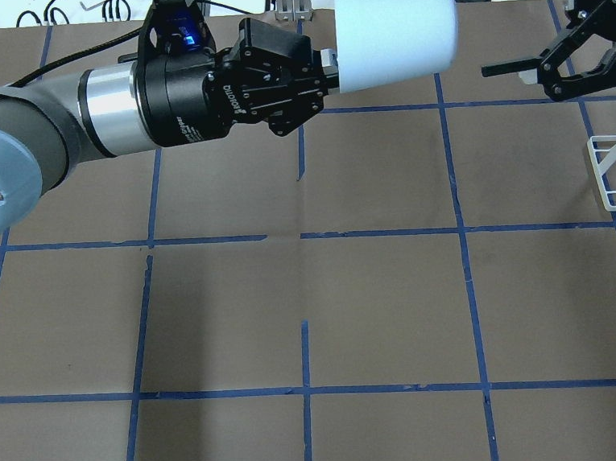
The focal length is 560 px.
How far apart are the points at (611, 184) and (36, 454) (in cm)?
94.3
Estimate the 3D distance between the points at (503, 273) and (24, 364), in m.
0.722
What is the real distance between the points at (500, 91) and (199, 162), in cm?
53.6
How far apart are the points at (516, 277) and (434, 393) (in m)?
0.216
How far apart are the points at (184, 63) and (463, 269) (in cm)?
56.0
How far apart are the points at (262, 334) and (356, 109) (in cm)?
42.9
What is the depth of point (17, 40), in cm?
109.4
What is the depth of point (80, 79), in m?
0.461
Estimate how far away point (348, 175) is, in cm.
92.5
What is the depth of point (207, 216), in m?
0.905
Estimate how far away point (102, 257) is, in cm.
89.2
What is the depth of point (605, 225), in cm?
86.6
